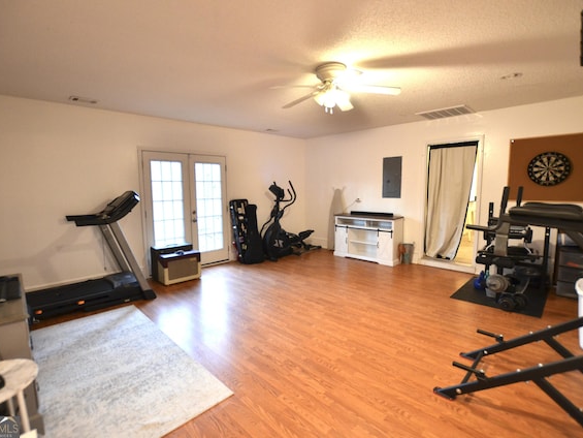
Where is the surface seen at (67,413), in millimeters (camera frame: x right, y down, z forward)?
(-1475, 1280, 1914)

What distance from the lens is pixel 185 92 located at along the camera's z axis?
3.46 m

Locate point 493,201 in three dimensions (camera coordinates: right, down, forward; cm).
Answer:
(311, -26, 463)

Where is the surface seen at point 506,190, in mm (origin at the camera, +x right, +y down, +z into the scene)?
(2094, -277, 2943)

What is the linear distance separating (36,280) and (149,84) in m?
2.95

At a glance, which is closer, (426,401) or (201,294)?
(426,401)

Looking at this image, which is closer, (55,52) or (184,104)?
(55,52)

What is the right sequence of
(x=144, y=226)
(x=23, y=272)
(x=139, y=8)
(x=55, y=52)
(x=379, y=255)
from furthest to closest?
(x=379, y=255)
(x=144, y=226)
(x=23, y=272)
(x=55, y=52)
(x=139, y=8)

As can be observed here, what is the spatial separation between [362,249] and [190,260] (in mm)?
3353

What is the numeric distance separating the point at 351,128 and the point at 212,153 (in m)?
2.74

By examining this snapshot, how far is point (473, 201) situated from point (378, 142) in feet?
6.81

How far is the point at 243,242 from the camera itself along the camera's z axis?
5710mm

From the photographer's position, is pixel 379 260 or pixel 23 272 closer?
pixel 23 272

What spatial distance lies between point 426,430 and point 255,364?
131cm

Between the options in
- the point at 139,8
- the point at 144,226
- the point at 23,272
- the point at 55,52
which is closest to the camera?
the point at 139,8

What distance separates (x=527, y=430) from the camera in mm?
1798

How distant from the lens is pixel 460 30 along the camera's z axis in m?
2.19

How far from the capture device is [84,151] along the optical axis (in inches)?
160

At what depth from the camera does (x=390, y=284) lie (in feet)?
14.6

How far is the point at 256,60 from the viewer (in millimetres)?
2616

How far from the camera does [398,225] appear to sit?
5.55 metres

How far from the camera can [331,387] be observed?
2176 mm

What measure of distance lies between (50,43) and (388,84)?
3133 millimetres
